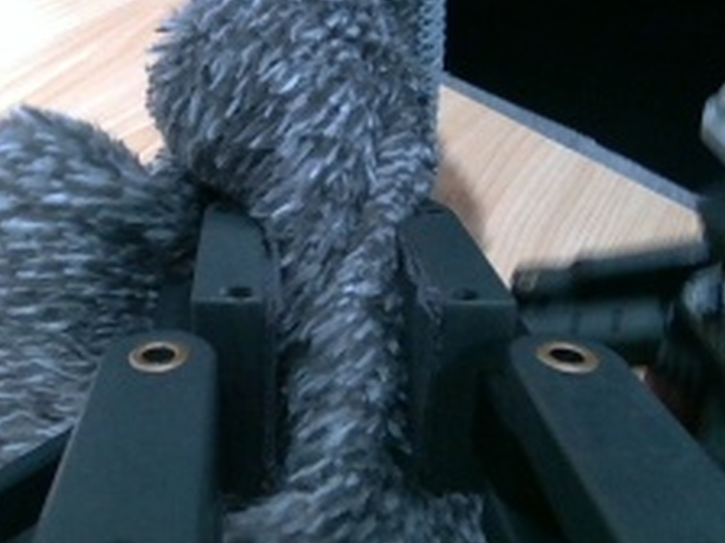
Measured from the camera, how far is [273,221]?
9.9 centimetres

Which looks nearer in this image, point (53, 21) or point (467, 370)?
point (467, 370)

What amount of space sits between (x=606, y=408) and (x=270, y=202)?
5.2 centimetres

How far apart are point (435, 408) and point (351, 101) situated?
0.045m

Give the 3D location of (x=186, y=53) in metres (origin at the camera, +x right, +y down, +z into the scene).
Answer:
(-0.026, -0.032, 0.102)

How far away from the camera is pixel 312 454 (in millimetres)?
89

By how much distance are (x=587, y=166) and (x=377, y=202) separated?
1.215 ft

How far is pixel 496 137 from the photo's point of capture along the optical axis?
1.450 feet

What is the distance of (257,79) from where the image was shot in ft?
0.328

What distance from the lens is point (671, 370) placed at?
0.190 m

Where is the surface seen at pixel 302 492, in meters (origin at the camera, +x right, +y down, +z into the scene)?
(-0.008, 0.027, 0.086)

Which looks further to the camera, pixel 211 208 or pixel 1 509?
pixel 211 208

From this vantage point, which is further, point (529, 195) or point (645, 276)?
point (529, 195)

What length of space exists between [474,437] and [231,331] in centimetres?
3.2

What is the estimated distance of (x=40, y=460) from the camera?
2.77 inches

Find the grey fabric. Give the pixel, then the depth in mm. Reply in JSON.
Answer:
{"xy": [305, 85], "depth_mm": 100}

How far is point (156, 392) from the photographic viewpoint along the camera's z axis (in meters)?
0.069

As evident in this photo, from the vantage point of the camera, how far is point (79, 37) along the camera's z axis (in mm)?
419
